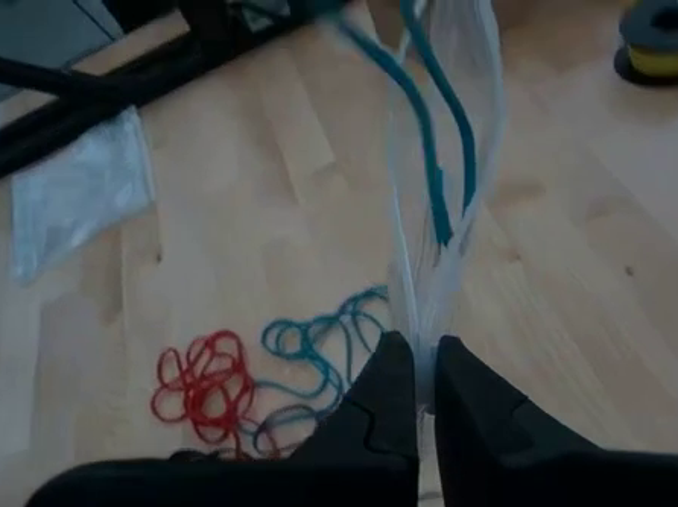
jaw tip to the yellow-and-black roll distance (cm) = 35.9
